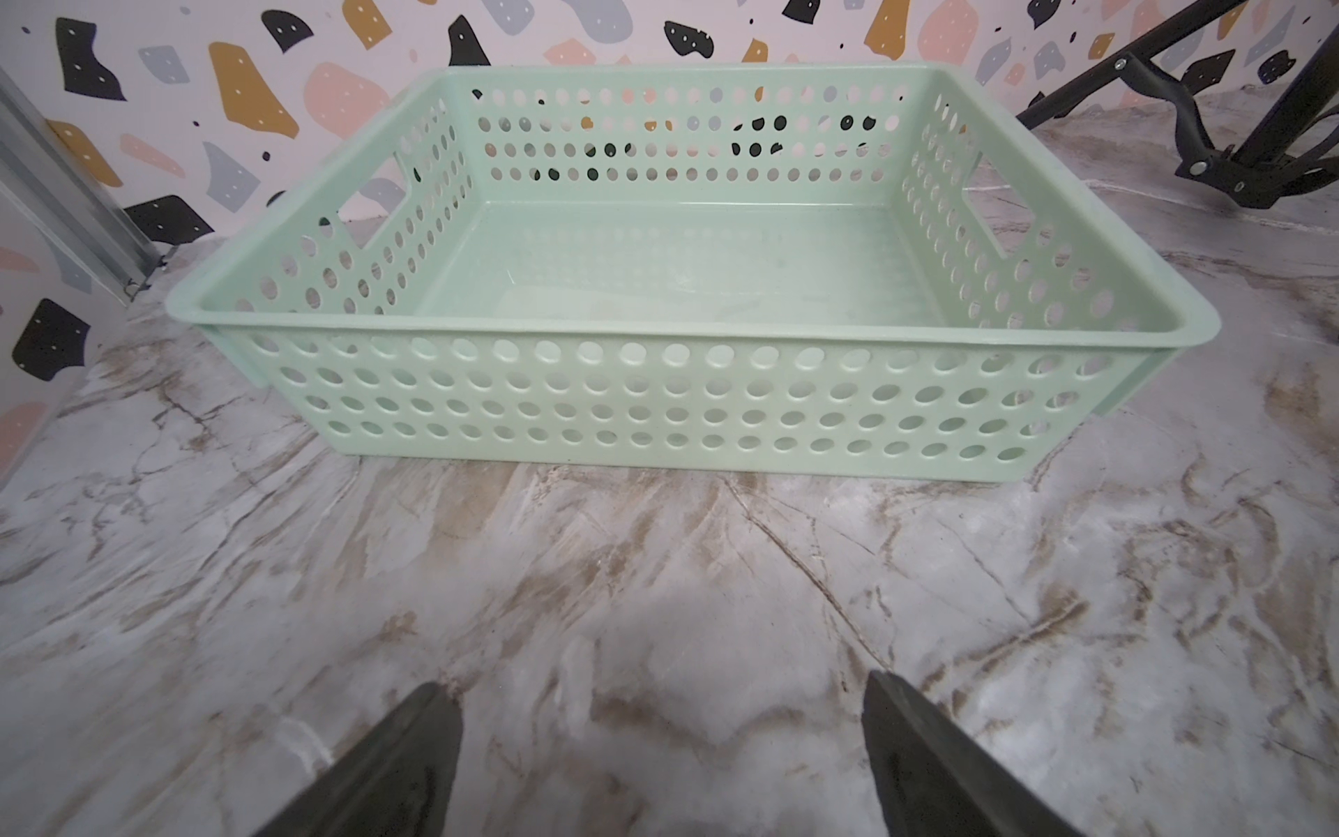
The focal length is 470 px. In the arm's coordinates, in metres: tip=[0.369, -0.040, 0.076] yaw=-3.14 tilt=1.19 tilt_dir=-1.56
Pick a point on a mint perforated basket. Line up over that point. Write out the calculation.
Mint perforated basket: at (653, 405)
Where the gripper would land: (666, 759)
Error right in the image ≈ -0.004 m
Error up in the image ≈ 0.097 m
Image right, in the arm's axes = (cos(yaw), sin(yaw)) = (cos(-3.14), sin(-3.14)) = (-1.000, -0.002)
Image up, in the arm's axes = (-sin(yaw), cos(yaw)) = (0.002, -1.000)
Move = error right × image right + error up × image up = -0.004 × (-1.000, -0.002) + 0.097 × (0.002, -1.000) = (0.004, -0.097) m
Target = tip + move = (0.369, -0.040) + (0.004, -0.097) = (0.373, -0.137) m
Length of the move = √(0.004² + (-0.097)²) = 0.097 m
Lined up before the move (within 0.02 m)? 0.097 ≥ 0.02, so no
